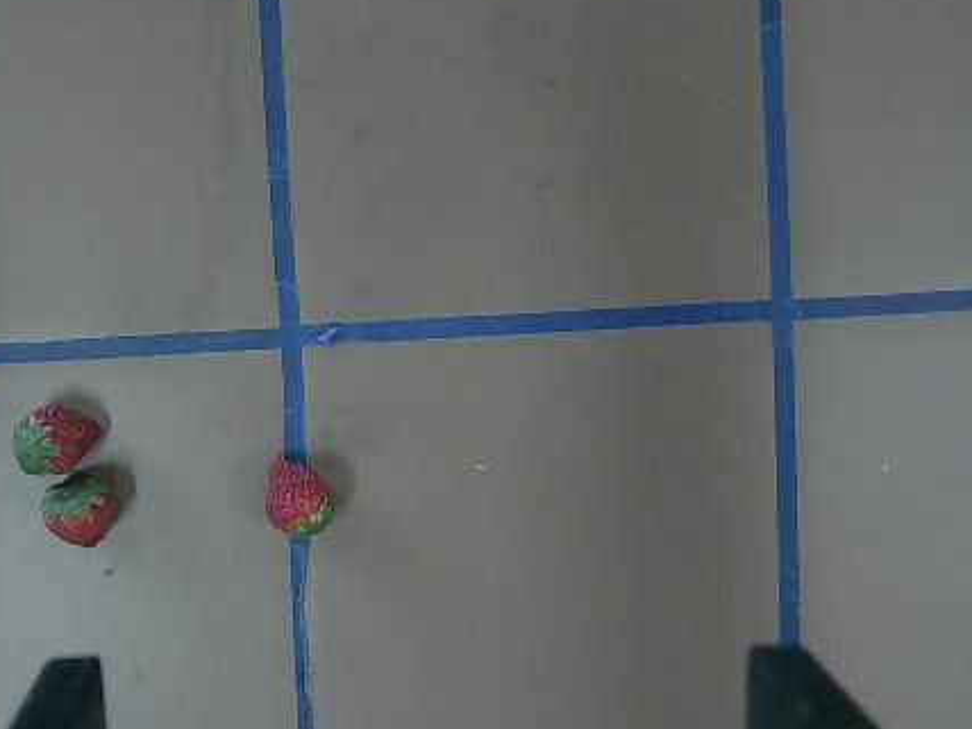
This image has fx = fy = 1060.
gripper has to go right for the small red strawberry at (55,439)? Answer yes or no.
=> no
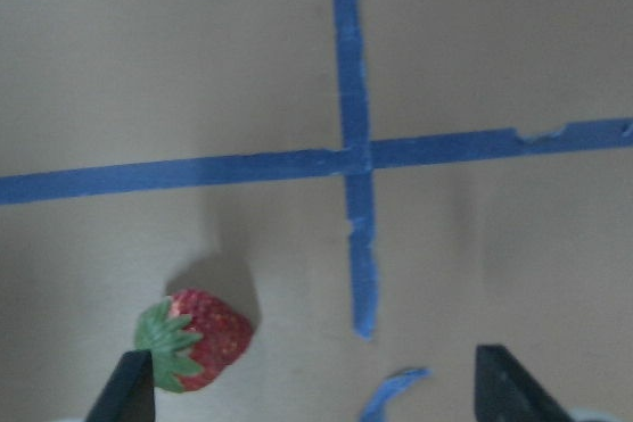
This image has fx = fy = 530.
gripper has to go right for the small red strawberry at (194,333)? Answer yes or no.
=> no
